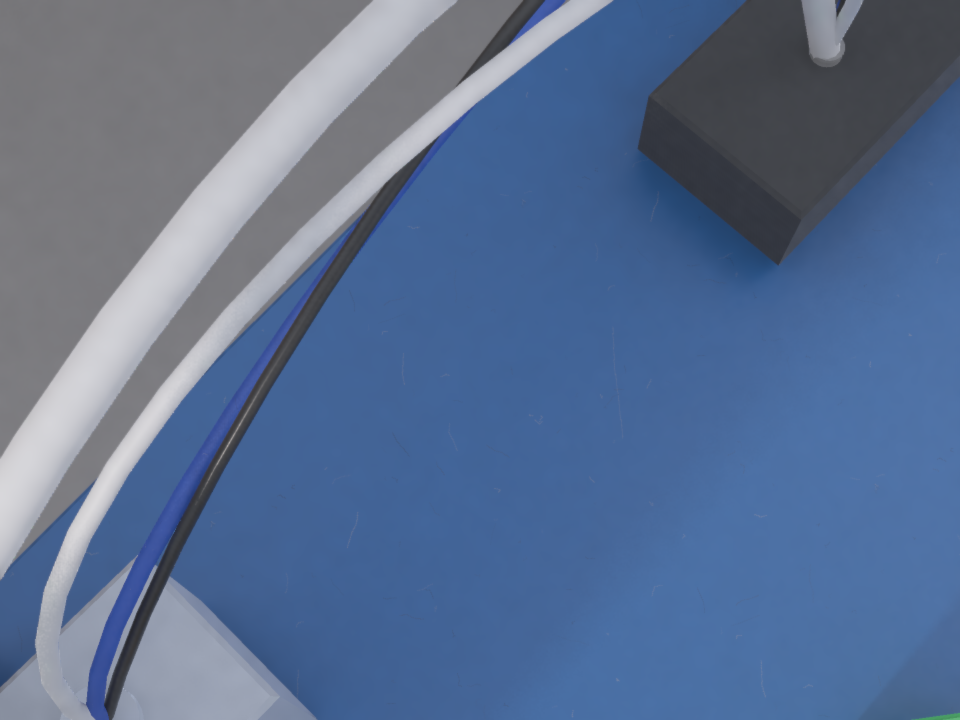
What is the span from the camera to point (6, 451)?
0.270 meters

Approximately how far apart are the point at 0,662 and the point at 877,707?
33.6 cm

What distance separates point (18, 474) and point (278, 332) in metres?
0.110

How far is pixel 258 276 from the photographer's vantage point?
1.037 ft

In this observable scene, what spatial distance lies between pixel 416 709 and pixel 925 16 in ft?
1.123

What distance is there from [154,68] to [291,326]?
1.286 metres

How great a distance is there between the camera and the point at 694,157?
22.63 inches

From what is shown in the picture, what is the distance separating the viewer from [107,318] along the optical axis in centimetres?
27.1

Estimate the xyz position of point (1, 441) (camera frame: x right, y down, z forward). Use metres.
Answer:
(-0.483, 0.082, 1.426)

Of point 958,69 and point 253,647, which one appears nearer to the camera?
point 253,647

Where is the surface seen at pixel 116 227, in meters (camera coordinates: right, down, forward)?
(-0.386, -0.141, 1.499)

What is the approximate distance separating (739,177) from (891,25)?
0.091 meters

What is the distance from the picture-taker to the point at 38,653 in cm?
37.1

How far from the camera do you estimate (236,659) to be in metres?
0.441

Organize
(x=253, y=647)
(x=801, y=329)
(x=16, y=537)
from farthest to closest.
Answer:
(x=801, y=329) → (x=253, y=647) → (x=16, y=537)

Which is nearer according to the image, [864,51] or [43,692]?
[43,692]

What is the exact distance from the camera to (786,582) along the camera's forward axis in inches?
21.71

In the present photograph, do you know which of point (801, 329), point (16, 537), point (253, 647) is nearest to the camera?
point (16, 537)

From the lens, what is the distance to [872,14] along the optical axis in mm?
573

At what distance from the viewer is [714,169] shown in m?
0.570

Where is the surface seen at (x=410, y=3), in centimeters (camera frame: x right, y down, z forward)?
(-1.5, -7.6, 30.1)

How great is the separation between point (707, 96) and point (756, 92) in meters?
0.020

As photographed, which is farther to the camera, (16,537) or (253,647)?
(253,647)
